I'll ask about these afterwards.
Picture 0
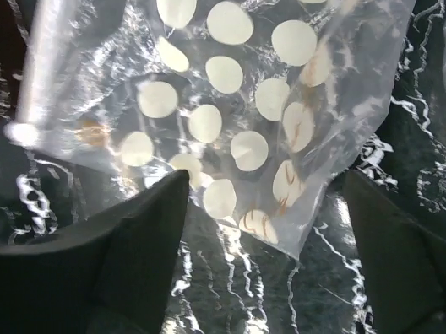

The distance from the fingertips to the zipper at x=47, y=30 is 0.244 metres.
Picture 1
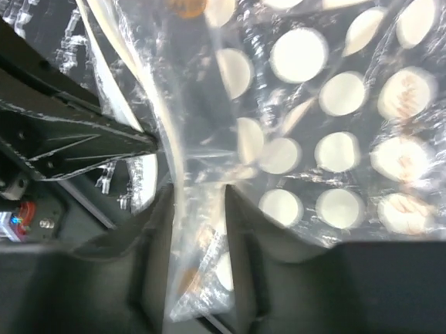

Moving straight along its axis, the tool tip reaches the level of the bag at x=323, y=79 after 0.128 metres.
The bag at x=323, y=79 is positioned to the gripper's right.
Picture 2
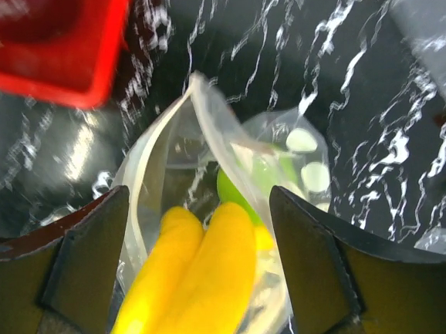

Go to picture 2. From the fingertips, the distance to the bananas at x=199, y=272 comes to 0.055 metres.
